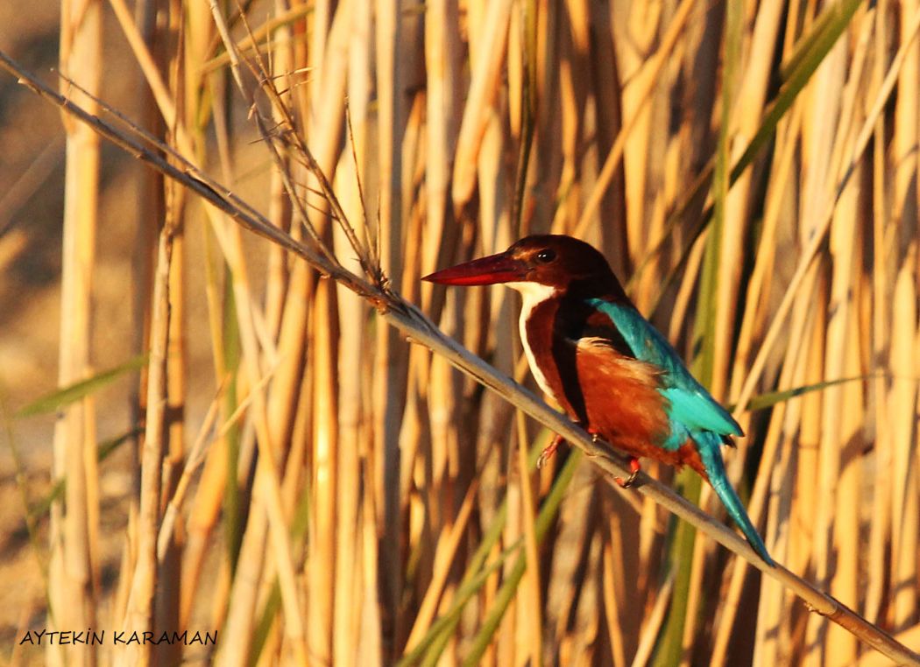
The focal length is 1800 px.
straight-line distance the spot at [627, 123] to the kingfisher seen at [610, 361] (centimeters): 12.7
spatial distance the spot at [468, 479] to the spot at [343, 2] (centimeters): 26.3
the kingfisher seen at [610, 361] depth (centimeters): 94.8
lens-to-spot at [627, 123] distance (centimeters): 95.4
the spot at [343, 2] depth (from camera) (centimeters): 89.0
